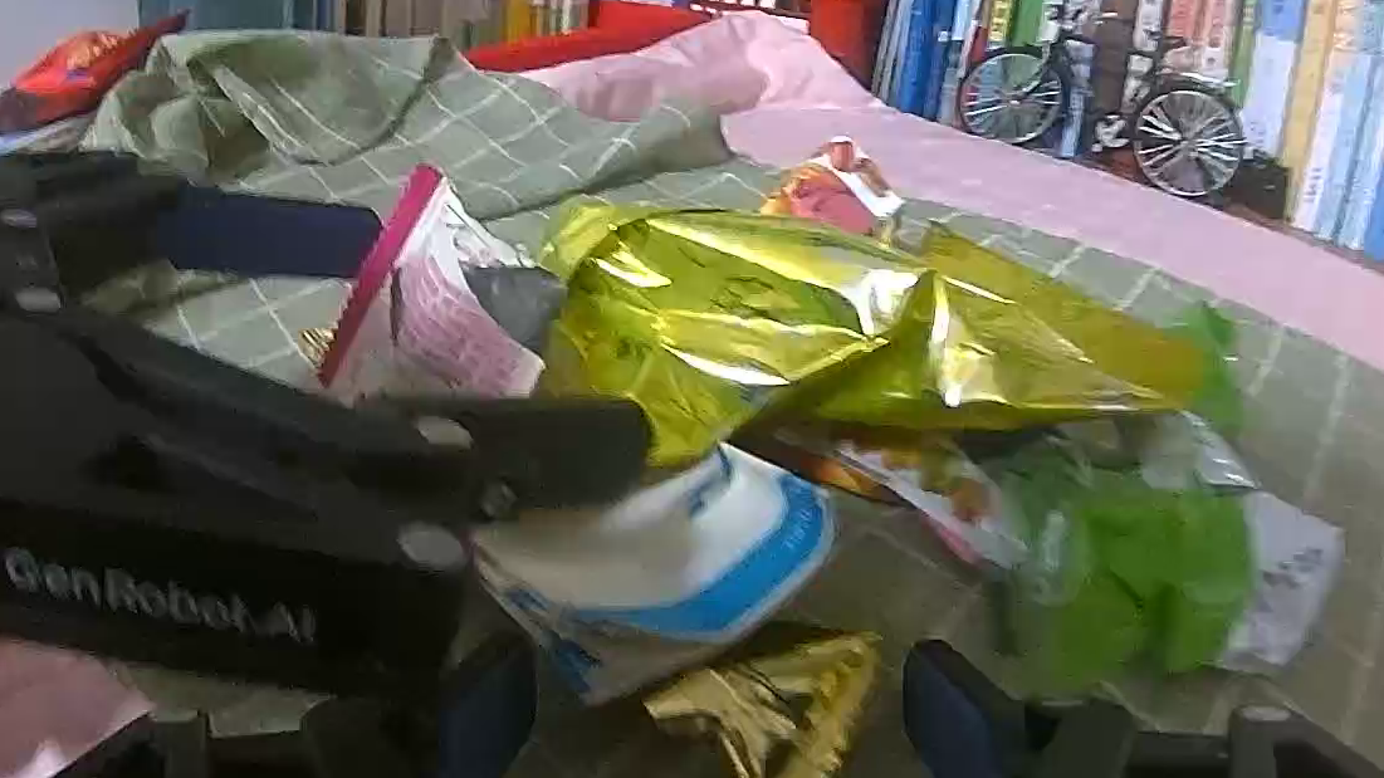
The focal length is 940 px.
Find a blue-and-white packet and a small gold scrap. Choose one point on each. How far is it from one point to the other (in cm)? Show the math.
Blue-and-white packet: pixel (666, 581), depth ≈ 15.4 cm
Small gold scrap: pixel (779, 719), depth ≈ 14.5 cm
Difference across the image ≈ 2.8 cm
Depth difference = 15.4 - 14.5 = 0.9 cm
Straight-line distance = √(difference across the image² + depth difference²) = √(2.8² + 0.9²) = 2.9 cm
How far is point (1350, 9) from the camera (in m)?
0.394
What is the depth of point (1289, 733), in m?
0.078
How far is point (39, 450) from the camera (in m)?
0.078
